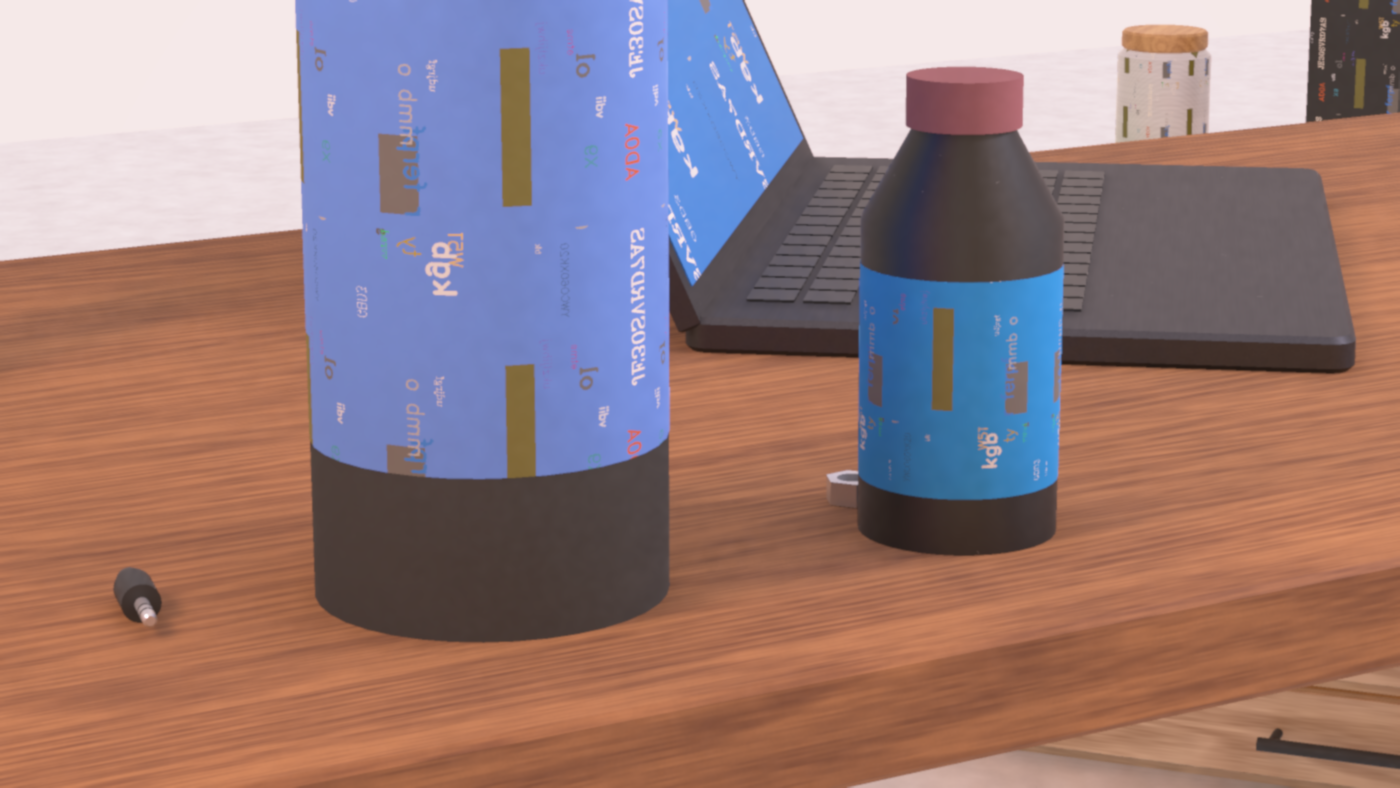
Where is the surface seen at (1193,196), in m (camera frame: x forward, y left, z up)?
(1.232, -0.194, 0.078)

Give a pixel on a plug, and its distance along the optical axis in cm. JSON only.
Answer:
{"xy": [137, 596], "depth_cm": 75.1}

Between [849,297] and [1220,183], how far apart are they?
271 mm

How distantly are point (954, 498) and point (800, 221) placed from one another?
1.275 ft

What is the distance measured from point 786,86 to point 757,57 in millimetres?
4872

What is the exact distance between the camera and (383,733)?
2.226 ft

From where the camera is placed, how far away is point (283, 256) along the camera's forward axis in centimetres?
118.1

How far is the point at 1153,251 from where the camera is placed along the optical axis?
112.6 centimetres

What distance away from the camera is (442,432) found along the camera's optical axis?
2.383ft

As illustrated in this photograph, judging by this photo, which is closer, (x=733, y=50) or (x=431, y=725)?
(x=431, y=725)

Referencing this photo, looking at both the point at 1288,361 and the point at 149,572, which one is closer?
the point at 149,572

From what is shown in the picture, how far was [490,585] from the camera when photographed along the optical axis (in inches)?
28.93

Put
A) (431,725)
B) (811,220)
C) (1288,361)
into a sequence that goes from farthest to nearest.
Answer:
(811,220) > (1288,361) > (431,725)

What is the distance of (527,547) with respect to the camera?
0.73m

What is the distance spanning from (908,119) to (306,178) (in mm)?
159

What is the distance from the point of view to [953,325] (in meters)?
0.79

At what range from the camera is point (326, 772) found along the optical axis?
65.8 centimetres

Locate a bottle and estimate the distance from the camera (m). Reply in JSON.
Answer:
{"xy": [960, 327], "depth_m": 0.790}

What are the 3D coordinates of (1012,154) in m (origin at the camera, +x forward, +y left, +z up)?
(0.795, -0.079, 0.061)
